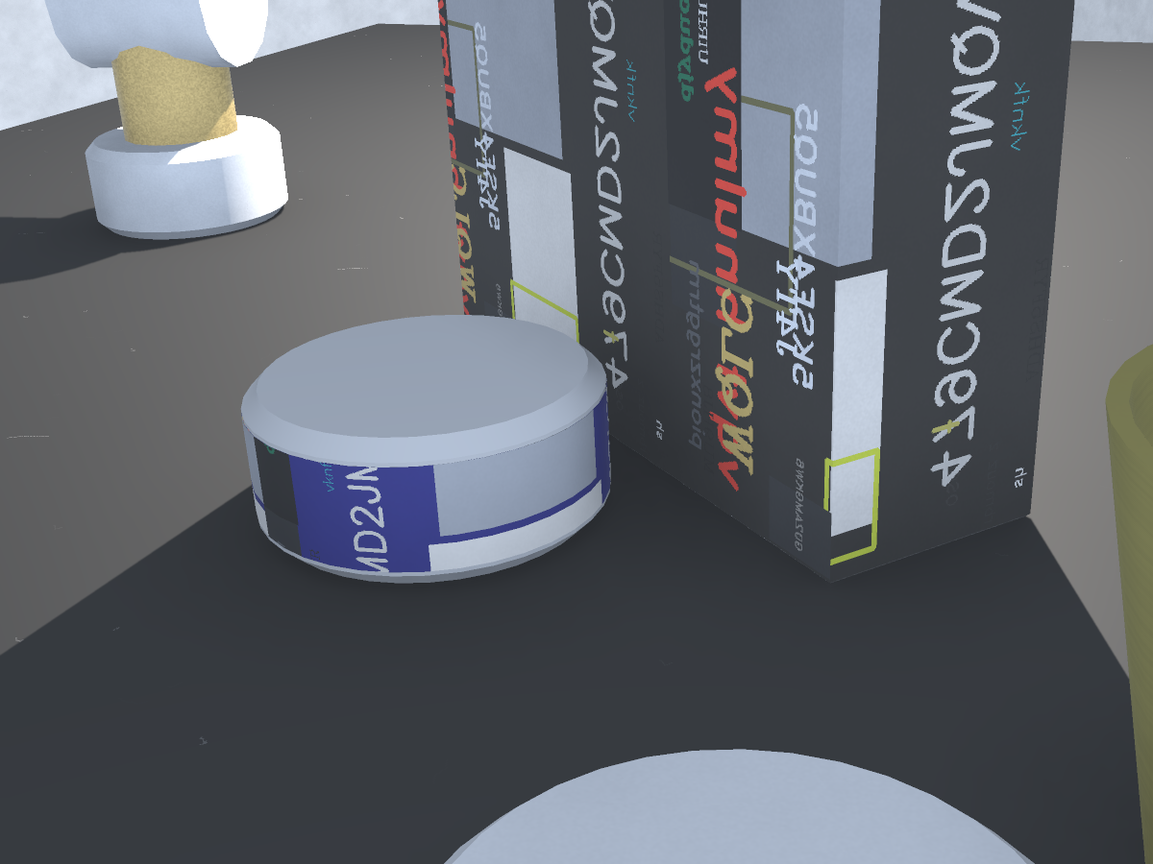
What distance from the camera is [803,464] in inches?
12.10

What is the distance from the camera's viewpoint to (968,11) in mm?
275

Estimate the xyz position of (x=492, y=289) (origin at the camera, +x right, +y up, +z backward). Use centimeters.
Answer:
(-2.5, 4.2, -43.2)

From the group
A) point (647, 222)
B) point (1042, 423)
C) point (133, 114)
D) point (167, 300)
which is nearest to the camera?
point (647, 222)

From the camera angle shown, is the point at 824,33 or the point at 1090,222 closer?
the point at 824,33

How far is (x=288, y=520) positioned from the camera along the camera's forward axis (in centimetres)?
32.1

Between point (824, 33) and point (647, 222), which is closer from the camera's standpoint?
point (824, 33)

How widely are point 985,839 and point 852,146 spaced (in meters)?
0.138

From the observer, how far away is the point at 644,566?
0.321 meters

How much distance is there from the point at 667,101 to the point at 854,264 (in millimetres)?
65

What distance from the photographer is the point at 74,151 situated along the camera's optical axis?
74.4cm

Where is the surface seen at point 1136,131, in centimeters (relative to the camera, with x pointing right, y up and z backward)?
(25.8, 13.9, -67.2)

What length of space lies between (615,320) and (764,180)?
0.080 m

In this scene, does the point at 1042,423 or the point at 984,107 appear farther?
the point at 1042,423

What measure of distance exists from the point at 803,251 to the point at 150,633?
0.512 feet

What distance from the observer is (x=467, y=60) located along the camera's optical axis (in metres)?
0.410

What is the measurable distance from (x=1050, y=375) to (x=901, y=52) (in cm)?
16.6

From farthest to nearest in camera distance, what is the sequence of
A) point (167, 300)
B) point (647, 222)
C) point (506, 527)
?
point (167, 300)
point (647, 222)
point (506, 527)

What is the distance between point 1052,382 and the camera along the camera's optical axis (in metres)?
0.405

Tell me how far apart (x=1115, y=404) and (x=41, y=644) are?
218mm

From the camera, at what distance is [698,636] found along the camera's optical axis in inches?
11.56

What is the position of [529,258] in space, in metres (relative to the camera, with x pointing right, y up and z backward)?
(-0.013, 0.048, -0.404)

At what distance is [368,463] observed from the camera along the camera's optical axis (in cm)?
30.4
